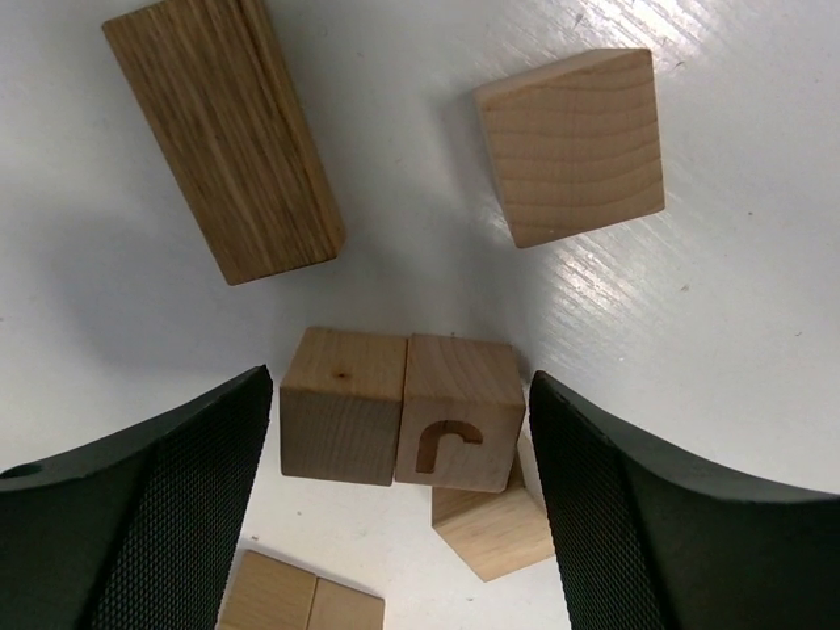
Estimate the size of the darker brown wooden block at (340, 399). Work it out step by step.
Real span ≈ 3.9 cm
Endpoints: (332, 479), (347, 332)
Span in the image = √((347 - 332)² + (479 - 332)²) = 148 px
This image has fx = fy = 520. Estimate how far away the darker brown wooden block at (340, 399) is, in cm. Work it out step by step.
Distance = focal length × real span / span in the image = 520 × 3.9 / 148 = 13.7 cm
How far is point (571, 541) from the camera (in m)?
0.106
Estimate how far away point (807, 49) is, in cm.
11.1
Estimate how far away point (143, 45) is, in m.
0.101
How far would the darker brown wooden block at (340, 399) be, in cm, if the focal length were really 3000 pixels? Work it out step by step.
Distance = focal length × real span / span in the image = 3000 × 3.9 / 148 = 79.1 cm
